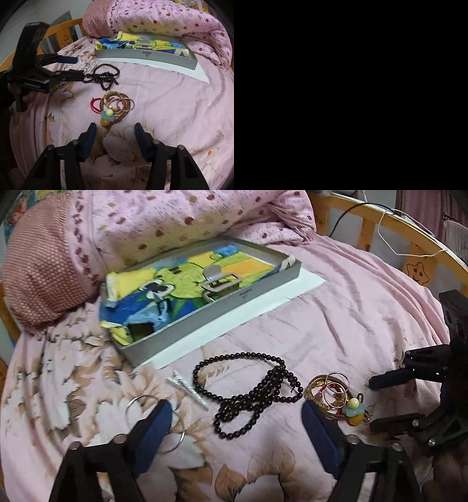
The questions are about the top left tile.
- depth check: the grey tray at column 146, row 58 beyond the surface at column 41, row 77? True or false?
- true
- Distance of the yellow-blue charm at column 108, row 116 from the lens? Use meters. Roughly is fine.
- 0.13 m
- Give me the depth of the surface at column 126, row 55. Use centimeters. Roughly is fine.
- 25 cm
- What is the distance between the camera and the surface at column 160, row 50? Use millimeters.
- 193 mm
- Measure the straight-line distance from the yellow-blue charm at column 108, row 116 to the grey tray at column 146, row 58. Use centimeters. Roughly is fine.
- 21 cm
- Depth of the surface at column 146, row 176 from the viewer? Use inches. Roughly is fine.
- 3 in
